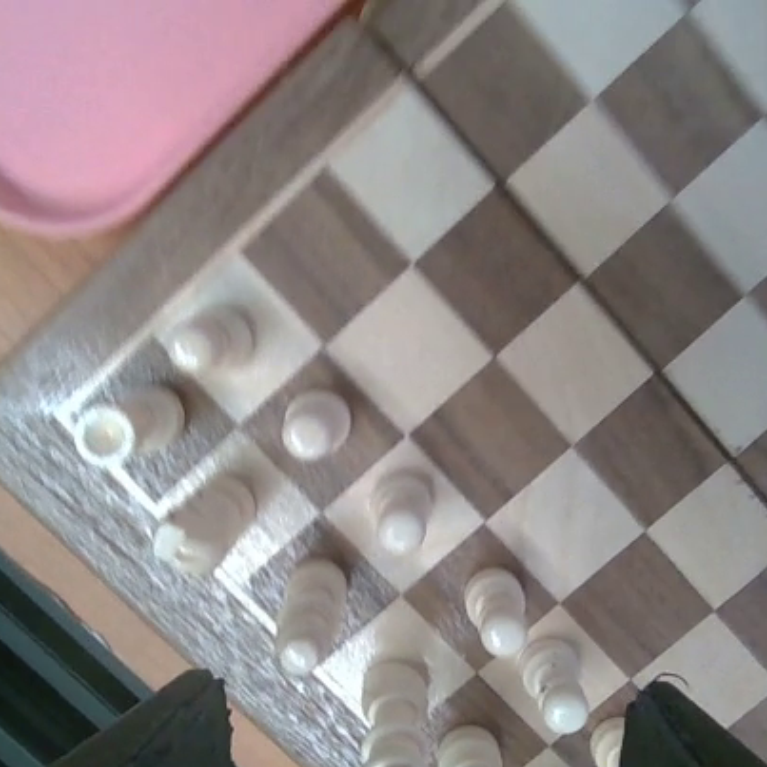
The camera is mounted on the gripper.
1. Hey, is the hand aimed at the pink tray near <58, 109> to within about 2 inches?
No.
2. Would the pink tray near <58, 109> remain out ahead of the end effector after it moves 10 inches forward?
No.
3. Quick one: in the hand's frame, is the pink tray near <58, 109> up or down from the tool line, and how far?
Up: 2.7 inches.
